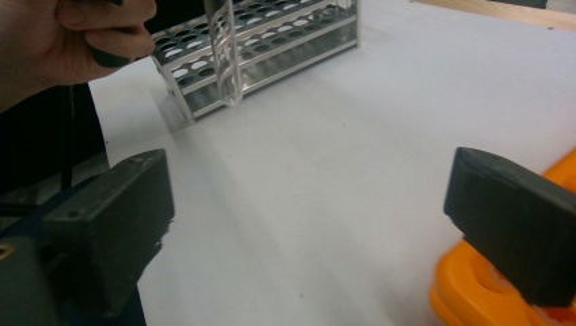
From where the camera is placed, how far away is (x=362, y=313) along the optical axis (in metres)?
0.165

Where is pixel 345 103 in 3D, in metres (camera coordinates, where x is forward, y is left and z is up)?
(0.306, -0.060, 0.061)

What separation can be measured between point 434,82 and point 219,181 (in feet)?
0.789

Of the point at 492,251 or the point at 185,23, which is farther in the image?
the point at 185,23

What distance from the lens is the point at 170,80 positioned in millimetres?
289

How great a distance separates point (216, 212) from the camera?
0.769 ft

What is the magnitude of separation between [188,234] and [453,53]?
34.3 cm

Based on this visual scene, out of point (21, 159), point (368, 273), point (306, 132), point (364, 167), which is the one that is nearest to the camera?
point (368, 273)

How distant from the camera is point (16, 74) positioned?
217mm

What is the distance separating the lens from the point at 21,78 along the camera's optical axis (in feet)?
0.724

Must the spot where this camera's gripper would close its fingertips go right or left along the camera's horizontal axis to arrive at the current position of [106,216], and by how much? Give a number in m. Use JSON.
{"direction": "left", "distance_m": 0.045}

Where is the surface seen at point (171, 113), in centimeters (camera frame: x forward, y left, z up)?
(35.3, 13.9, 5.9)

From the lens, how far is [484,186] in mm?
75

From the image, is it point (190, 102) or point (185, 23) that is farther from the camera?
point (185, 23)

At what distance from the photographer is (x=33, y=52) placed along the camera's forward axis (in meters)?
0.207

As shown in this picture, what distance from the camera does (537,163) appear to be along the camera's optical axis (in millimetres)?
214

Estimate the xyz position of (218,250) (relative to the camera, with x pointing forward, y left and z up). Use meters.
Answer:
(0.210, 0.049, -0.062)

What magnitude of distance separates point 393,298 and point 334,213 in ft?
0.220

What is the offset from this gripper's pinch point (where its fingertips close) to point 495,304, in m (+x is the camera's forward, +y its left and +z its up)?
(0.001, -0.072, -0.049)

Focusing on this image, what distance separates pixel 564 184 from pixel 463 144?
98 millimetres

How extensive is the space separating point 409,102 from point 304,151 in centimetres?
11.8

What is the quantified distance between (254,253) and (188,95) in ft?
0.667

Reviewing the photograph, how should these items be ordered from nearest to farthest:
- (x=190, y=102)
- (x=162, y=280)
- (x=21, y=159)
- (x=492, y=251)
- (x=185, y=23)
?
(x=492, y=251), (x=162, y=280), (x=190, y=102), (x=185, y=23), (x=21, y=159)

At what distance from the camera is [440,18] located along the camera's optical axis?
1.344 ft

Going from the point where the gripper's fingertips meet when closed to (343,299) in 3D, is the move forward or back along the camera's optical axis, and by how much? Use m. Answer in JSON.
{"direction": "forward", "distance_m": 0.059}

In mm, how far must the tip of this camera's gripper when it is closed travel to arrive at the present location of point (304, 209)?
113
